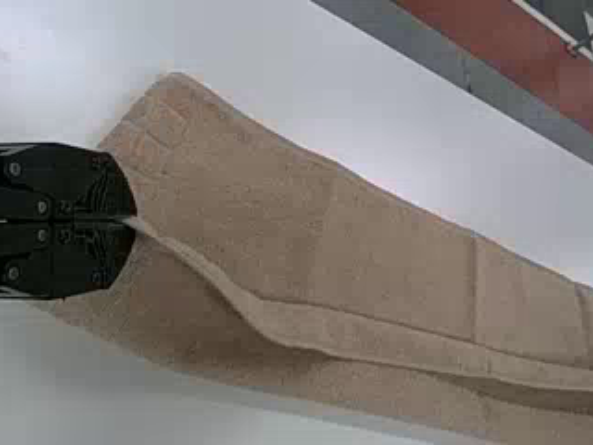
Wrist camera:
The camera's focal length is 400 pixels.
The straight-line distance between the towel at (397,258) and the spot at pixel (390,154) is 12.5 cm.
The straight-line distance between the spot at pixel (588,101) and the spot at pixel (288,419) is 340.4 cm.
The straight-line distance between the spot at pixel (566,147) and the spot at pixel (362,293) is 266.8 cm.
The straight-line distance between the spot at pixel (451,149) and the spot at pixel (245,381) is 37.8 cm.
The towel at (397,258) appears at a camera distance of 39.5 cm.
